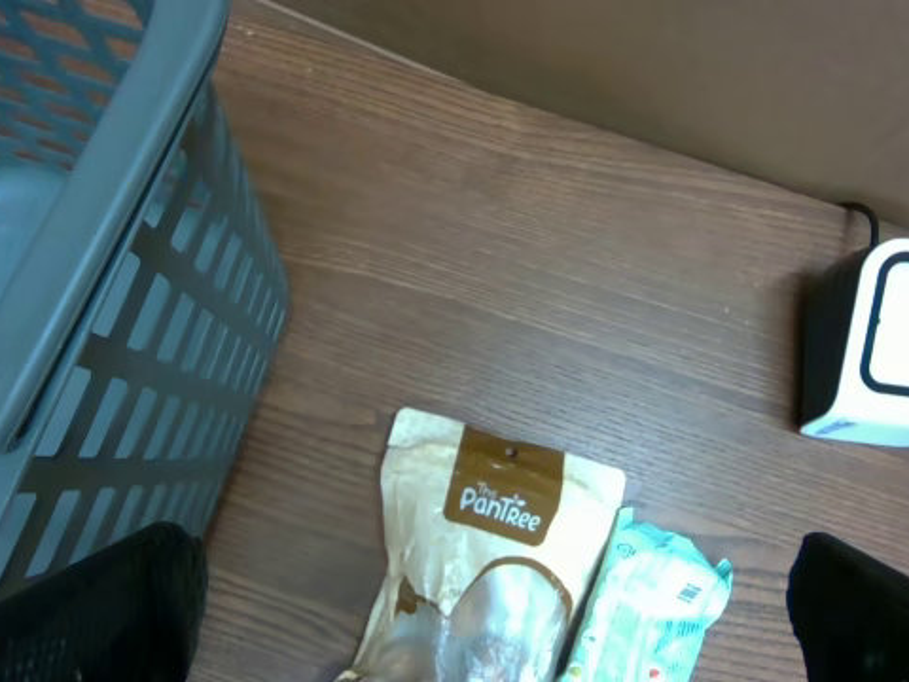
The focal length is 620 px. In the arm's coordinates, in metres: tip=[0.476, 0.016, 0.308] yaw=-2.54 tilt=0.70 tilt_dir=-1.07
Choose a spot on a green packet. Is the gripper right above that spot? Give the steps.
Green packet: pixel (661, 593)
Going straight down, the gripper lands at: (449, 512)
Gap right in the picture ≈ 0.131 m
Gap up in the picture ≈ -0.048 m
Picture right, in the arm's axes = (cos(yaw), sin(yaw)) = (cos(-2.54), sin(-2.54)) = (-0.824, -0.566)
Picture up, in the arm's axes = (-sin(yaw), cos(yaw)) = (0.566, -0.824)
Move = gap right × picture right + gap up × picture up = 0.131 × (-0.824, -0.566) + (-0.048) × (0.566, -0.824) = (-0.135, -0.035) m
New position = tip + move = (0.476, 0.016) + (-0.135, -0.035) = (0.341, -0.019) m
Distance to move = √((-0.135)² + (-0.035)²) = 0.139 m
Lined up (within 0.02 m)? 0.139 ≥ 0.02, so no
